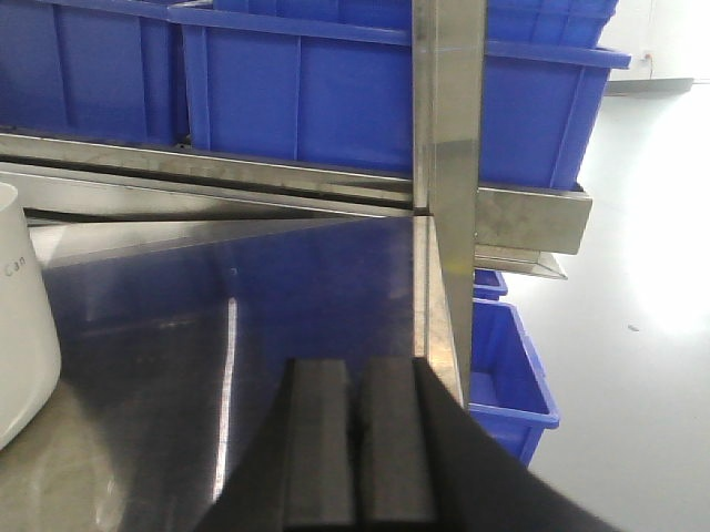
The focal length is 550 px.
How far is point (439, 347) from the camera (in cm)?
36.2
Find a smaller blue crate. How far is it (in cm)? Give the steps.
Pixel: (544, 91)
Edge pixels: (547, 187), (558, 46)
Apparent span = √((558 − 547)² + (187 − 46)²) = 141 px
True span ≈ 14.0 cm
Distance = focal length × true span ÷ apparent span = 550 × 14.0 ÷ 141 = 54.6 cm
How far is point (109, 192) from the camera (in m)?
0.572
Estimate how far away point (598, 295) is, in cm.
188.9
